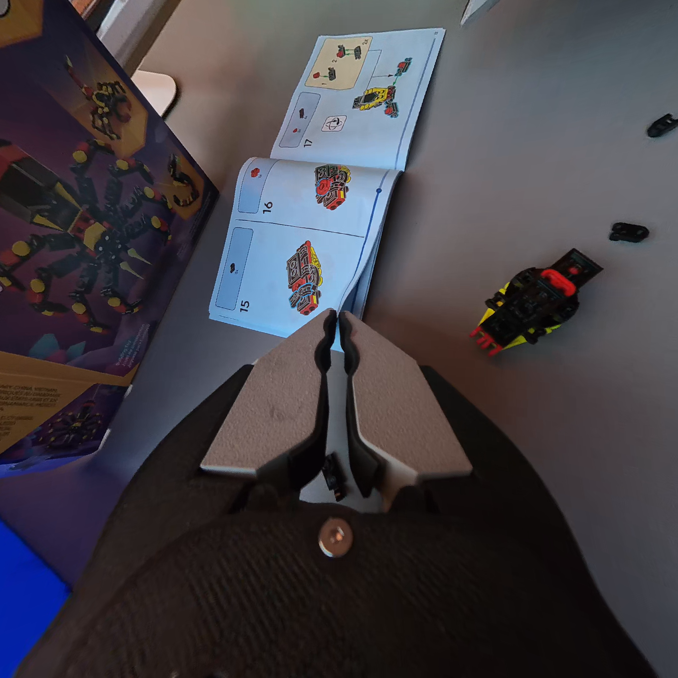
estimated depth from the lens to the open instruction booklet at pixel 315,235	17 centimetres
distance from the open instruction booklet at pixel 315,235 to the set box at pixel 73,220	12 centimetres
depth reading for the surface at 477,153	18 centimetres
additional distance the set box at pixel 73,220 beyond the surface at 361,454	7 centimetres
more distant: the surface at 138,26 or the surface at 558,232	The surface at 138,26
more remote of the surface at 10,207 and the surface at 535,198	The surface at 535,198
